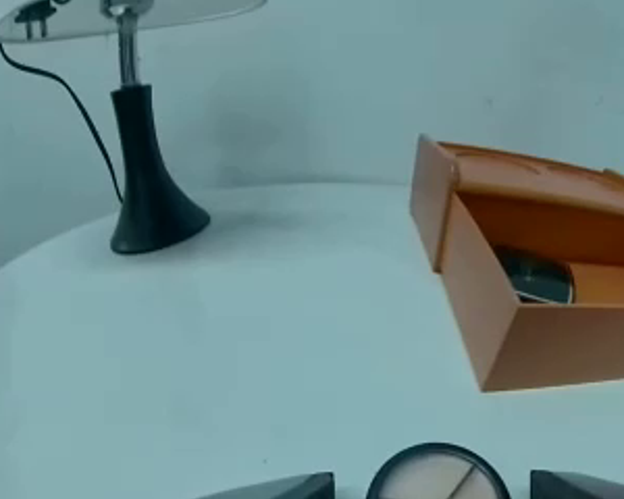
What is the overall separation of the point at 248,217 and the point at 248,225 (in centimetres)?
2.1

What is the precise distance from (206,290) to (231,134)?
0.266 m

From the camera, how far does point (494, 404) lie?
0.118m

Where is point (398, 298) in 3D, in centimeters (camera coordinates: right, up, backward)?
(5.5, -3.1, -20.0)

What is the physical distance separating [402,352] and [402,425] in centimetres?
4.5

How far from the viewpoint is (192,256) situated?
28.7 centimetres

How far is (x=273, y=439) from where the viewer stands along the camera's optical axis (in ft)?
0.407

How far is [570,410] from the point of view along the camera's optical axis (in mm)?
103

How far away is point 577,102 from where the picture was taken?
316 millimetres

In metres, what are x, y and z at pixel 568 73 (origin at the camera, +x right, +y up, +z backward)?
(0.297, 0.252, -0.305)

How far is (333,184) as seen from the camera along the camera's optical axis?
0.425 m

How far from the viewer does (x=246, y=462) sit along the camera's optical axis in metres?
0.116

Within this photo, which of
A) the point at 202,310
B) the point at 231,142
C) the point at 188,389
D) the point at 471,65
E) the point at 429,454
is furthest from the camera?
the point at 231,142

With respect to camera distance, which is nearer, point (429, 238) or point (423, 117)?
point (429, 238)

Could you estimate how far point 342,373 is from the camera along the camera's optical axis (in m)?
0.151

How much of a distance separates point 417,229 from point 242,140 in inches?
10.55

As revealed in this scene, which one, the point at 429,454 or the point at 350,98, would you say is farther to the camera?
the point at 350,98

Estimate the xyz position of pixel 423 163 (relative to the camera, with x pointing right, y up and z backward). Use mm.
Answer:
(97, 83, -282)

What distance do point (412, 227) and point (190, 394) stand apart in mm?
232

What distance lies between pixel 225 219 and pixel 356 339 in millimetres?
229

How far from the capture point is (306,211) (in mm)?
350

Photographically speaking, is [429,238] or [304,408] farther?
[429,238]

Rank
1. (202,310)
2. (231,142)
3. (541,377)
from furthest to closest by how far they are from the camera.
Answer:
(231,142) > (202,310) > (541,377)
